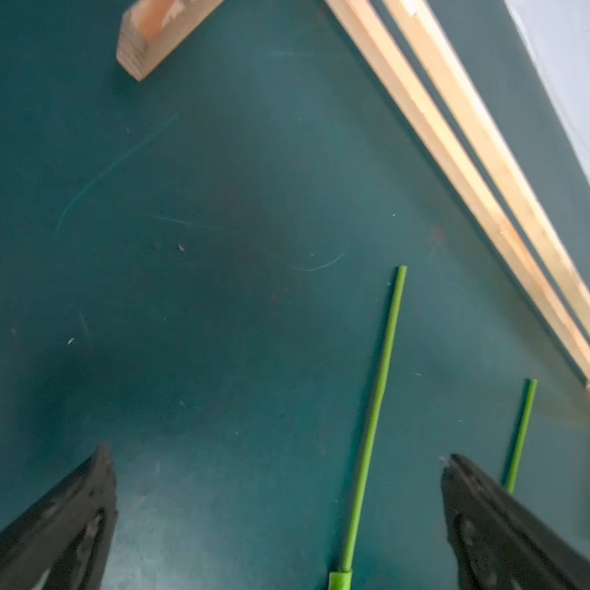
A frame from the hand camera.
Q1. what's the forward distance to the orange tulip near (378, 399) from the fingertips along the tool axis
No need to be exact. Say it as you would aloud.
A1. Eight centimetres.

